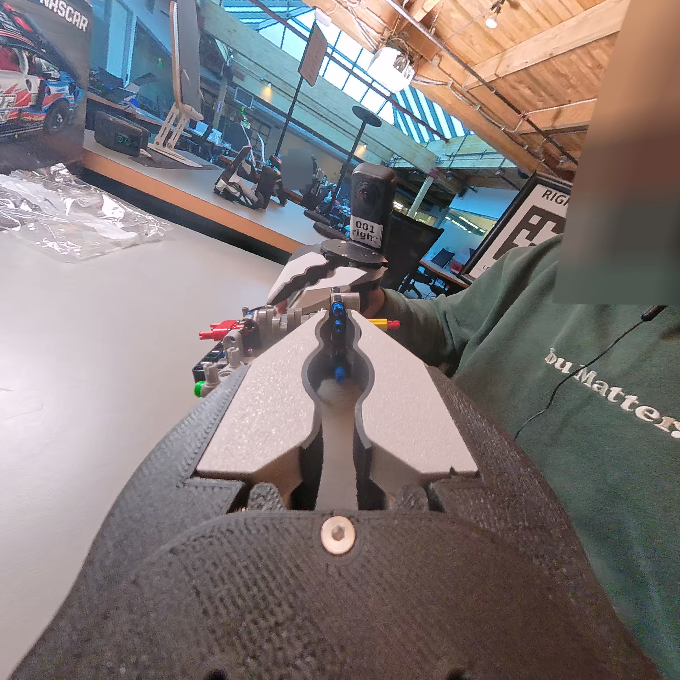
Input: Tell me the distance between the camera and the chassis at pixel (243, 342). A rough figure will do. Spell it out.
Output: fifteen centimetres
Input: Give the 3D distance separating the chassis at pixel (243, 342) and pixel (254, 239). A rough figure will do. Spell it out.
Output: fifty-eight centimetres
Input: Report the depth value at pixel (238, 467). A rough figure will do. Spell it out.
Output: six centimetres
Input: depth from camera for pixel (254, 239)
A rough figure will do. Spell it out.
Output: sixty-six centimetres
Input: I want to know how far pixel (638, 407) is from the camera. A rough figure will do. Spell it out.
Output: twenty-four centimetres
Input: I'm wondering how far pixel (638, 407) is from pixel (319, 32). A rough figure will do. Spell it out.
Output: three hundred eighteen centimetres
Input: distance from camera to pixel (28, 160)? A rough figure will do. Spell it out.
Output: forty-one centimetres
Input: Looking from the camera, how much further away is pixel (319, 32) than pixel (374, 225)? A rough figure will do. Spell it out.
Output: one hundred ninety-two centimetres
